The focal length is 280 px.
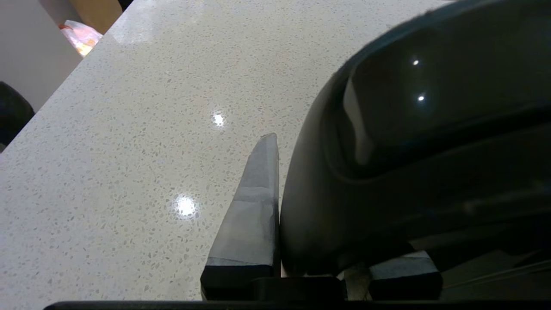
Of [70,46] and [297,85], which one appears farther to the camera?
[70,46]

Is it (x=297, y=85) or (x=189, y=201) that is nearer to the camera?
(x=189, y=201)

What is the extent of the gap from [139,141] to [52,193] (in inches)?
4.04

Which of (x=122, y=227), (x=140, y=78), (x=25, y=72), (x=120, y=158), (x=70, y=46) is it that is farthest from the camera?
(x=70, y=46)

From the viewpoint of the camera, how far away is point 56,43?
4.705 feet

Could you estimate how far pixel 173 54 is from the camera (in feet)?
1.356

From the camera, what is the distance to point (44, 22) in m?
1.362

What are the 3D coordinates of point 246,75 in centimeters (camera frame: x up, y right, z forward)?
(11.2, -4.1, 37.5)

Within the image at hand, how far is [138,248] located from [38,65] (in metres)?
1.561

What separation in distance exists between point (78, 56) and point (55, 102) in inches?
61.83

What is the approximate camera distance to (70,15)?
161.7cm

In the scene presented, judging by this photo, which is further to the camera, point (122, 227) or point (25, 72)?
point (25, 72)

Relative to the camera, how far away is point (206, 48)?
1.366ft

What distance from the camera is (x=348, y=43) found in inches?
15.68

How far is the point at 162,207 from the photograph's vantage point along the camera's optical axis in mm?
278

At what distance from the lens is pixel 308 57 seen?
0.387 m

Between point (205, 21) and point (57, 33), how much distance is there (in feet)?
4.872

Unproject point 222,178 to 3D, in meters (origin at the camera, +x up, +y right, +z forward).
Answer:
(-0.019, -0.057, 0.291)

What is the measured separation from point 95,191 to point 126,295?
119 mm

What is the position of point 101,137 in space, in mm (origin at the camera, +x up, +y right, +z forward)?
(27, -211, 334)

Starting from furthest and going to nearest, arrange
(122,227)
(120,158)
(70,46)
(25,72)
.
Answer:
(70,46), (25,72), (120,158), (122,227)

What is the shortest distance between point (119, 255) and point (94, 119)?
0.188 m

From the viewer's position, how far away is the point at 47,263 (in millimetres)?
258
